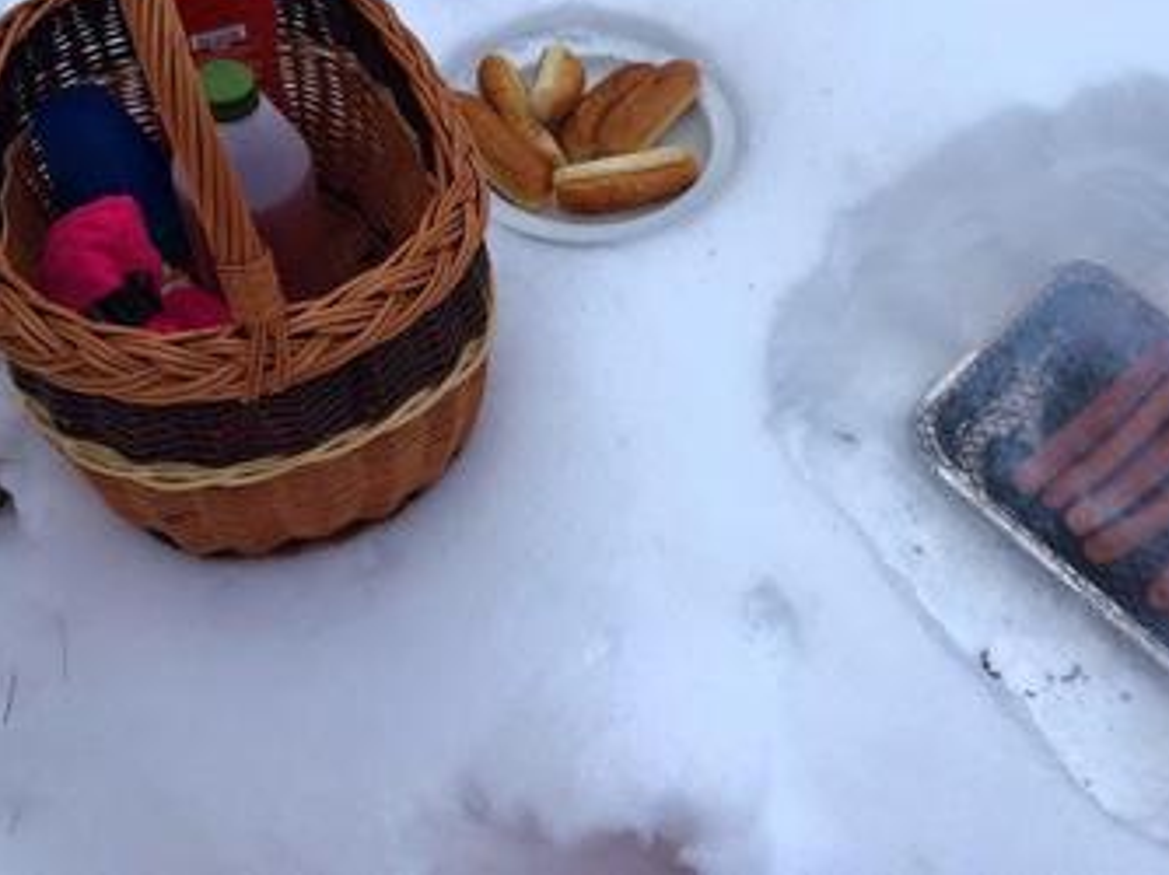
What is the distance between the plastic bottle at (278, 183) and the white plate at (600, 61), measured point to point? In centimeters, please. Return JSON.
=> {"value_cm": 36.4}
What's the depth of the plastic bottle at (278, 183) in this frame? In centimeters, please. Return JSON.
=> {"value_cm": 144.3}
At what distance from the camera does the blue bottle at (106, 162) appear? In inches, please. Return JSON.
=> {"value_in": 56.7}
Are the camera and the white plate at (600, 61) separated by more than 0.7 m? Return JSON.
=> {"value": true}
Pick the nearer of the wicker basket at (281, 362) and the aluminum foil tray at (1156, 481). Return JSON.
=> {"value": "wicker basket"}
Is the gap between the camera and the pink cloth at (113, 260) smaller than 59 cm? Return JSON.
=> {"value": false}
